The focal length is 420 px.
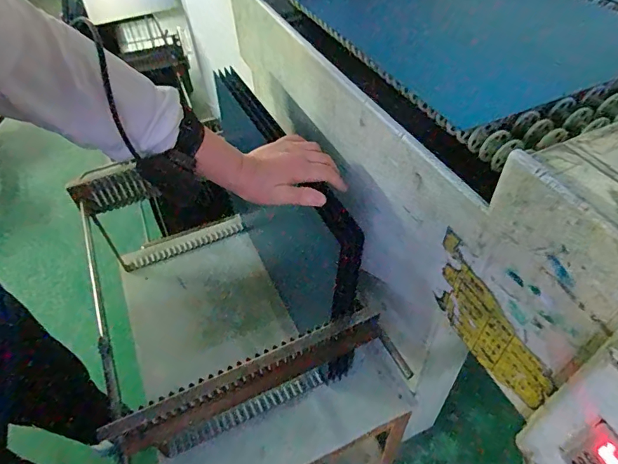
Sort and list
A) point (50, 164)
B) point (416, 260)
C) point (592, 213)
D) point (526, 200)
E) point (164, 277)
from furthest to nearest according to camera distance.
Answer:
point (50, 164) → point (164, 277) → point (416, 260) → point (526, 200) → point (592, 213)

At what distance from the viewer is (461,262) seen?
1.483 ft

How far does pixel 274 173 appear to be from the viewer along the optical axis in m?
0.54

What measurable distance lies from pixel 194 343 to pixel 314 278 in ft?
0.97

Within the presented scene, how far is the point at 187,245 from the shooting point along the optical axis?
3.387 ft

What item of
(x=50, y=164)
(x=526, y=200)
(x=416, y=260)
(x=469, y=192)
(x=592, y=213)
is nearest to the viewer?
(x=592, y=213)

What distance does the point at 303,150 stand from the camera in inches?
22.31

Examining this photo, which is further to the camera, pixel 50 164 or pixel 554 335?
pixel 50 164

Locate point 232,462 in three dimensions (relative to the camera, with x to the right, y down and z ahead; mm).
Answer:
(-129, 390, 708)

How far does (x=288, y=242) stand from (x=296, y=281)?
101mm

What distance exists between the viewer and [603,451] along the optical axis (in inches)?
12.45

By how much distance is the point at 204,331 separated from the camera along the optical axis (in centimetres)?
89.3

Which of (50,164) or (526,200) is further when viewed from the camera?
(50,164)

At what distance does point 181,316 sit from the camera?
2.993 ft

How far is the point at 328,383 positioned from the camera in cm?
79.1

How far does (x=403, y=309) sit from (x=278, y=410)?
0.964 ft

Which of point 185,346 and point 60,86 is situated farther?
point 185,346

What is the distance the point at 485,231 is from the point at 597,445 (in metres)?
0.19

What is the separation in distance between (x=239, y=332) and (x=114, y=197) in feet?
1.26

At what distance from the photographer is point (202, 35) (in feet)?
5.45

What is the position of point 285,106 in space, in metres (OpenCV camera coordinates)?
(-0.048, -0.255, 0.852)

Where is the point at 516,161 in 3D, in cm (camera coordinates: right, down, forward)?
(16.6, -5.6, 33.4)

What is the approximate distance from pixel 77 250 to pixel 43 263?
14.0 centimetres
